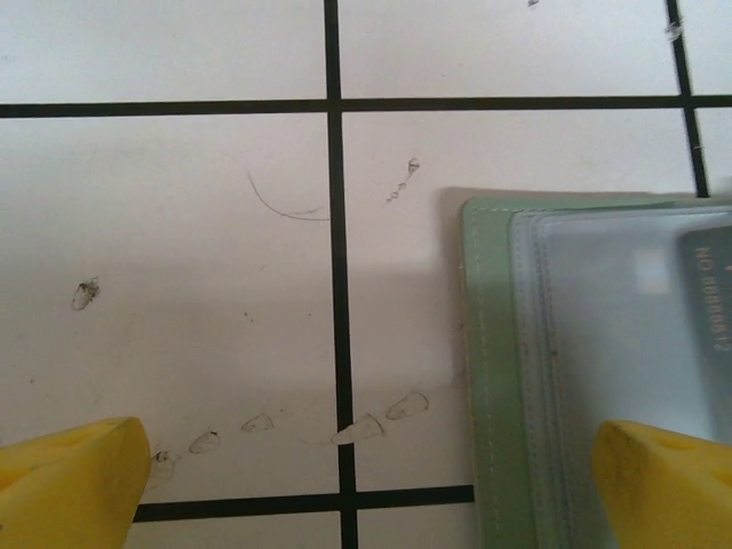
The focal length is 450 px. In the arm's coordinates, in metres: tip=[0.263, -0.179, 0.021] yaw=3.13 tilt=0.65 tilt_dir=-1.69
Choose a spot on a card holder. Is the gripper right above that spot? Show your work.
Card holder: pixel (494, 378)
Where the gripper would land: (365, 430)
Error right in the image: about 0.031 m
Error up in the image: about 0.012 m
Image right, in the arm's axes = (cos(yaw), sin(yaw)) = (cos(3.13), sin(3.13)) = (-1.000, 0.012)
Image up, in the arm's axes = (-sin(yaw), cos(yaw)) = (-0.012, -1.000)
Move = error right * image right + error up * image up = 0.031 * (-1.000, 0.012) + 0.012 * (-0.012, -1.000) = (-0.031, -0.012) m
Target = tip + move = (0.263, -0.179) + (-0.031, -0.012) = (0.232, -0.191) m
Length of the move = sqrt((-0.031)^2 + (-0.012)^2) = 0.033 m
Lined up (within 0.02 m)? 0.033 >= 0.02, so no
